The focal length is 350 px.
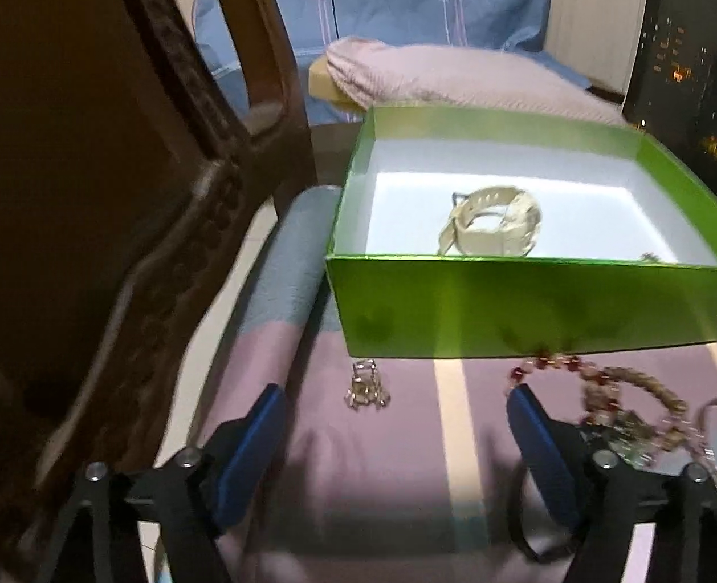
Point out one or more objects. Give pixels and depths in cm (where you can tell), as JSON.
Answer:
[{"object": "cream watch", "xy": [493, 221]}, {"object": "green box", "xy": [538, 310], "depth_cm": 14.5}, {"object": "striped pink cloth", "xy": [396, 532], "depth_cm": 12.3}]

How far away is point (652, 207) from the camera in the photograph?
235 millimetres

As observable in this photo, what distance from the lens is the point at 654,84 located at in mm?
644

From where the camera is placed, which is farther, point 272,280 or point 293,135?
point 293,135

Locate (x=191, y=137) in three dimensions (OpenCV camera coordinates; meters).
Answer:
(-0.076, -0.068, 0.133)

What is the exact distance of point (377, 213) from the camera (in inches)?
10.82

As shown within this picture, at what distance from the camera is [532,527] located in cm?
11.3

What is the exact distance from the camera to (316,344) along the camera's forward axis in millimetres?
194

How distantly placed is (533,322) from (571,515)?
109 mm

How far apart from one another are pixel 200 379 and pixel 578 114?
0.388m

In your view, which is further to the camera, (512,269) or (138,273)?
(512,269)

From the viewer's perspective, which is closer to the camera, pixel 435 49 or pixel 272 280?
pixel 272 280

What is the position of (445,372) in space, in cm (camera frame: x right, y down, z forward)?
(4.6, 4.2, 17.7)

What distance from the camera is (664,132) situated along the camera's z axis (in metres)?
0.665

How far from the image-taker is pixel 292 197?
0.791 ft

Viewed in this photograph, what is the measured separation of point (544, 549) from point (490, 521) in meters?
0.029

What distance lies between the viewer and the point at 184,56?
112mm

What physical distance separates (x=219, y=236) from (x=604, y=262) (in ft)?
0.552
